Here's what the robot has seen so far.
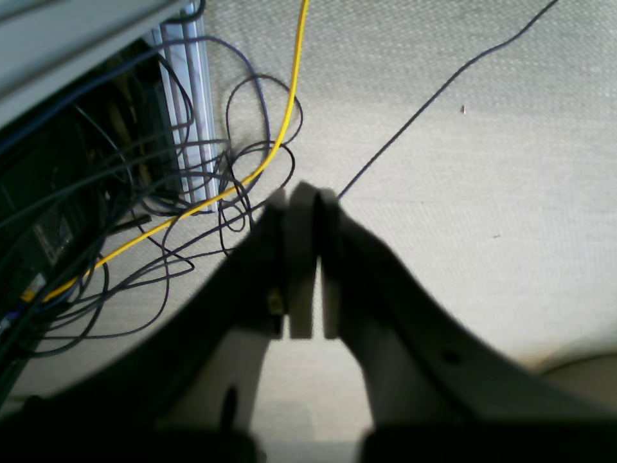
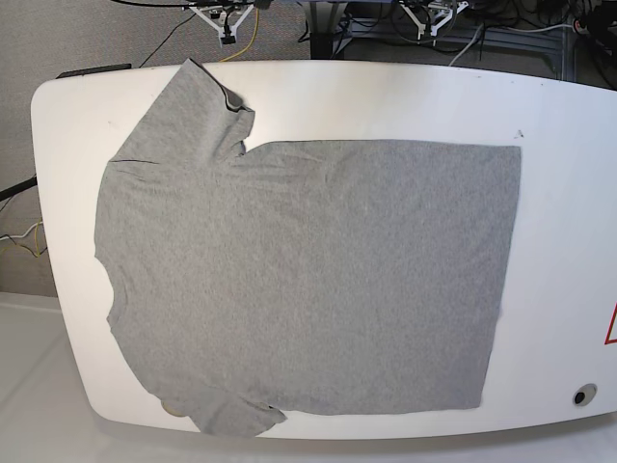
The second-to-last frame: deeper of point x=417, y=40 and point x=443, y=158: point x=443, y=158
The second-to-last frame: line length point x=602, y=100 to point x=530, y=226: 25 centimetres
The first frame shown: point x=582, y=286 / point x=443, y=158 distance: 52 centimetres
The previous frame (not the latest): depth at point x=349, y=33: 51 centimetres
